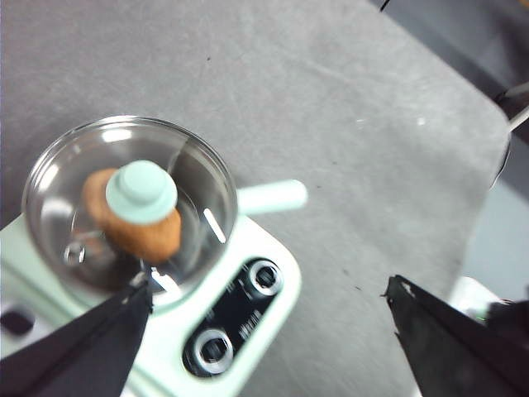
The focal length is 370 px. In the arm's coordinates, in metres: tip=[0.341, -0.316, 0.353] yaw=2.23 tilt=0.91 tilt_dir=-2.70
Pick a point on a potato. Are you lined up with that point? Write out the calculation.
Potato: at (151, 241)
Spot straight below the gripper: (197, 370)
Gap right in the image ~ -0.051 m
Gap up in the image ~ 0.078 m
Image right, in the arm's axes = (cos(yaw), sin(yaw)) = (cos(2.23), sin(2.23)) = (-0.612, 0.790)
Image up, in the arm's axes = (-sin(yaw), cos(yaw)) = (-0.790, -0.612)
Move = gap right * image right + gap up * image up = -0.051 * (-0.612, 0.790) + 0.078 * (-0.790, -0.612) = (-0.030, -0.088) m
Goal = tip + move = (0.341, -0.316) + (-0.030, -0.088) = (0.311, -0.404) m
Distance to move = sqrt((-0.030)**2 + (-0.088)**2) = 0.093 m
Lined up (within 0.02 m)? 0.093 >= 0.02, so no
